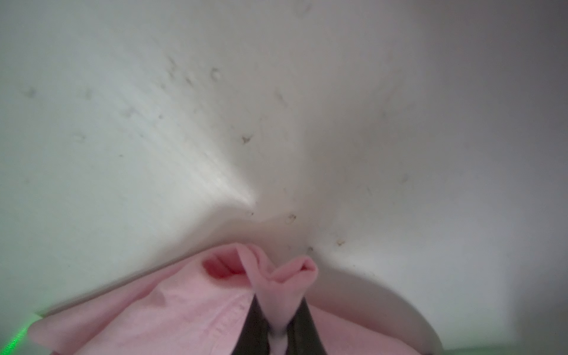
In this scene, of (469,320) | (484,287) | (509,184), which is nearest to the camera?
(509,184)

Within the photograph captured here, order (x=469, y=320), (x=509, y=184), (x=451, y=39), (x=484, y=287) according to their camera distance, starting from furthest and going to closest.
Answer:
1. (x=469, y=320)
2. (x=484, y=287)
3. (x=509, y=184)
4. (x=451, y=39)

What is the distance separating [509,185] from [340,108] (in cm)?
7.1

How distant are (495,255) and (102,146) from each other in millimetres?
168

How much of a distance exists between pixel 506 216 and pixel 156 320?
17.2cm

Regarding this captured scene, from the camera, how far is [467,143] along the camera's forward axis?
6.3 centimetres

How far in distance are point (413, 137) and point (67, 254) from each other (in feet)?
0.507

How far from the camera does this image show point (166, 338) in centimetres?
11.9

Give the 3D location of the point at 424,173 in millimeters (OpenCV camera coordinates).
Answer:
(50, -1, 70)

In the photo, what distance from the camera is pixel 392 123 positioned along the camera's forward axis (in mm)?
60

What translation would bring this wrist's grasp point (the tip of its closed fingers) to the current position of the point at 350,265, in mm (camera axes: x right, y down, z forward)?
(35, -8, 4)

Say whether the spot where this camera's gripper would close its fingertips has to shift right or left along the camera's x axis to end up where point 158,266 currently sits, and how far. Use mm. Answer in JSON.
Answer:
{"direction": "left", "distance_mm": 62}

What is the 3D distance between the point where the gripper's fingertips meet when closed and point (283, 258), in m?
0.013

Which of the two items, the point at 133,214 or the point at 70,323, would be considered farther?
the point at 70,323

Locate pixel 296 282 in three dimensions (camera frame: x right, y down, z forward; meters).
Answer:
(0.006, 0.041, 0.080)

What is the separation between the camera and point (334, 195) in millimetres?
75

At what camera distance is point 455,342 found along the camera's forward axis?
15.2 centimetres

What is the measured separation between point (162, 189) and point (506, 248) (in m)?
0.151

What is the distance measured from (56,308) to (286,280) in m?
0.155

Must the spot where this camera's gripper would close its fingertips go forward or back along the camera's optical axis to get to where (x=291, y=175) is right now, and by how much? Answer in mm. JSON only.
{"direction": "back", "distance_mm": 25}

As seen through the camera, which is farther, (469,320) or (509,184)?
(469,320)

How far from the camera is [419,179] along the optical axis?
0.233 feet

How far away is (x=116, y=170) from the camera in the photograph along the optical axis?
0.227 ft

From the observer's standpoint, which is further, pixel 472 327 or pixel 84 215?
pixel 472 327

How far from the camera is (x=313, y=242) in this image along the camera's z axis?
9.0 cm

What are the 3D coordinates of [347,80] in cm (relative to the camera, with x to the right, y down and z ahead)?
(1.8, -2.4, 5.4)

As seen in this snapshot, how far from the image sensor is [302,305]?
75mm
